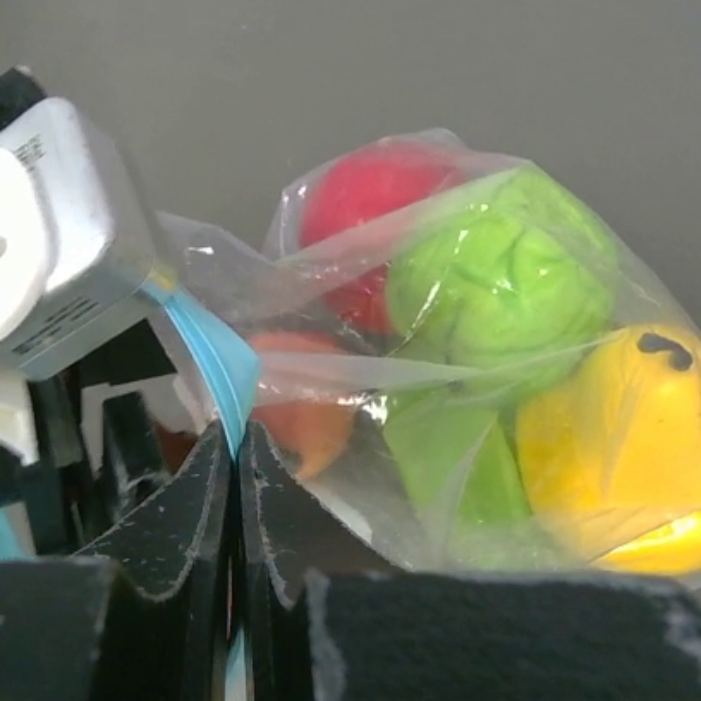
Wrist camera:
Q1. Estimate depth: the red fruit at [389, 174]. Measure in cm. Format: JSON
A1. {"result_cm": 24.3}

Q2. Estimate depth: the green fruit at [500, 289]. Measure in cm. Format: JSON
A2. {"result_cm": 20.2}

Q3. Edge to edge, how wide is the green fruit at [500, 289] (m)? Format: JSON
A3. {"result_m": 0.061}

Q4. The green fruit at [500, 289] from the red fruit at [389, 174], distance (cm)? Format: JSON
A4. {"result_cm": 6.5}

